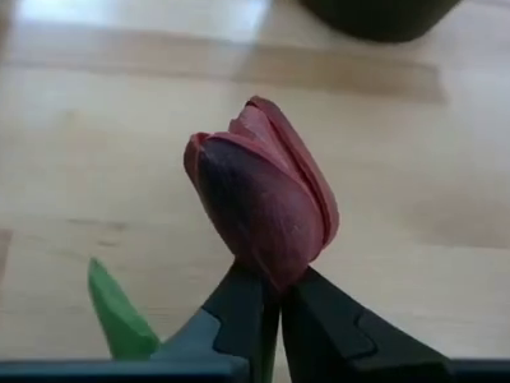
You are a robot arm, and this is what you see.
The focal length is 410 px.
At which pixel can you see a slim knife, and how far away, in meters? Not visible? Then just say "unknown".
unknown

How far off is the dark maroon flower from whoever took this picture in meters? Not visible? Then just say "unknown".
0.086m.

Find a green leaf and give the pixel. Not visible? Then just say "unknown".
119,315

